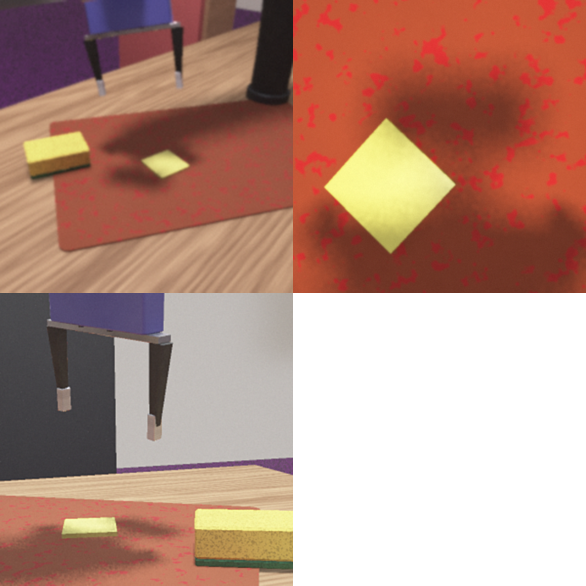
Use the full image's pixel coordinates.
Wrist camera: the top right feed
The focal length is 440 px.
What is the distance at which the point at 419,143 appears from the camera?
0.795 feet

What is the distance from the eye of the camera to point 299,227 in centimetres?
25.4

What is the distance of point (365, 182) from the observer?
24.3 centimetres

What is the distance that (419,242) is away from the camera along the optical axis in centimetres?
24.2

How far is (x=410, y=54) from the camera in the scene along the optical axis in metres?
0.24
